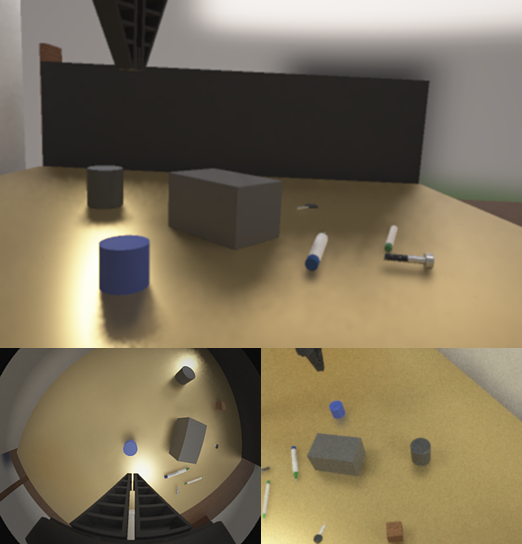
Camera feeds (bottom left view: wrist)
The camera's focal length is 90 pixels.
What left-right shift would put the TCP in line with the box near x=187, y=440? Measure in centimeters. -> Right: 14.3 centimeters
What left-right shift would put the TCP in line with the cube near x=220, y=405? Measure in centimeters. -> Right: 35.1 centimeters
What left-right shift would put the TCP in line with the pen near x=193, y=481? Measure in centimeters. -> Right: 26.0 centimeters
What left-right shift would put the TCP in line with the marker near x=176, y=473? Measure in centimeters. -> Right: 15.5 centimeters
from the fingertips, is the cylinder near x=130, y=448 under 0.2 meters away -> Yes
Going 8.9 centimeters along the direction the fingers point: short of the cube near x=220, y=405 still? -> Yes
